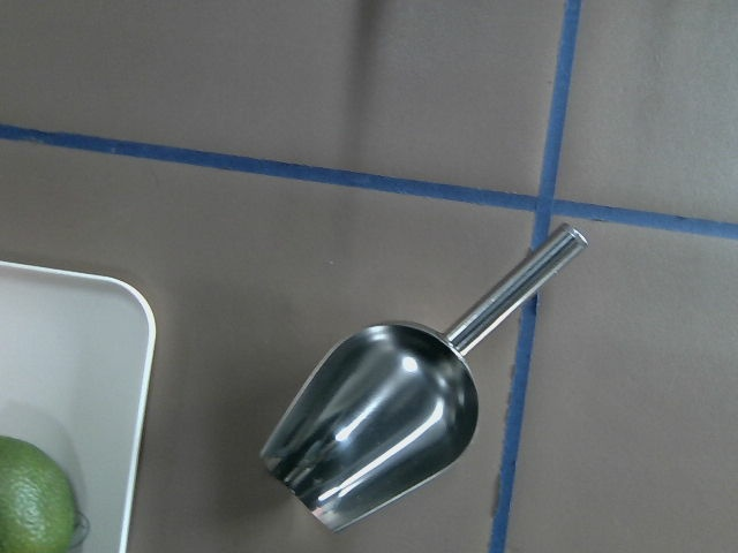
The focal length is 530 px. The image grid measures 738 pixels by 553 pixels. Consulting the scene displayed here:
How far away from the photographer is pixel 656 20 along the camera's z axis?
0.35 meters

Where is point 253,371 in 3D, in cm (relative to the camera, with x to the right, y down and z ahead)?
(-7.9, 6.5, 35.7)

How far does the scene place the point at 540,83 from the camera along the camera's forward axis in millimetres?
351

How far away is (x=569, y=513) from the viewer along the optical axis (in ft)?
1.15

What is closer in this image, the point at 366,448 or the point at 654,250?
the point at 366,448

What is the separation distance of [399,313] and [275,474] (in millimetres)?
130

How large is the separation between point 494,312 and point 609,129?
15.2 cm

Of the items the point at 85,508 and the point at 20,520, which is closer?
the point at 20,520

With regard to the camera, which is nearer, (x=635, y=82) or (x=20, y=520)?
(x=20, y=520)

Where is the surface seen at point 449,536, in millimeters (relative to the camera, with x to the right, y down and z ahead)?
(52, 174, 353)

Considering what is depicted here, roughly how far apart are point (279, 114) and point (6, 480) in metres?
0.28

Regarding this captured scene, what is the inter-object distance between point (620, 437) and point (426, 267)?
0.556ft

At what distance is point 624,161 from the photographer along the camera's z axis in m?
0.35

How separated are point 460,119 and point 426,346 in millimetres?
153

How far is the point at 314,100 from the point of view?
35.5 cm

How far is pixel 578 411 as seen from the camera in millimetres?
350

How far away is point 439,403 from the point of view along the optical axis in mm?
321

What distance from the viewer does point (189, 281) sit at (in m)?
0.36

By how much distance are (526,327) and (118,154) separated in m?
0.30

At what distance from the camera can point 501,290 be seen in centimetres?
30.3

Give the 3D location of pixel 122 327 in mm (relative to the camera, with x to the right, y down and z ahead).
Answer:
(-164, 35, 354)
